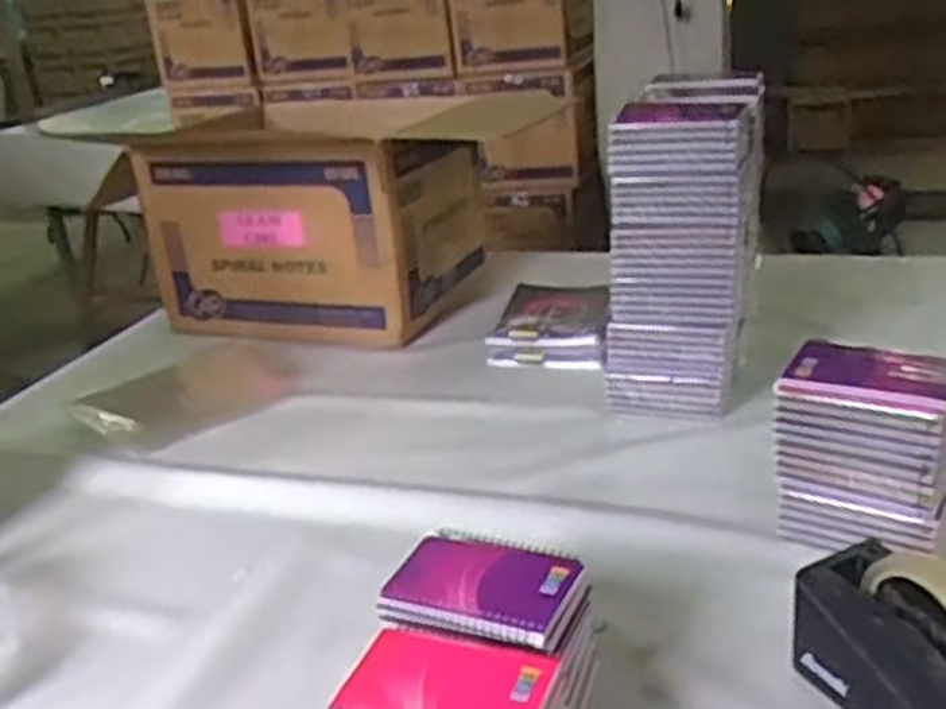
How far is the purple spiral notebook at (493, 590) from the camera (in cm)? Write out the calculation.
Endpoints: (394, 571), (575, 608)
Actual size ~ 13.5 cm
Size in pixels = sqrt((575 - 394)**2 + (608 - 571)**2) = 185 px
Focal length ~ 980 px
Distance from the camera = focal length * actual size / size in pixels = 980 * 13.5 / 185 = 71.5 cm
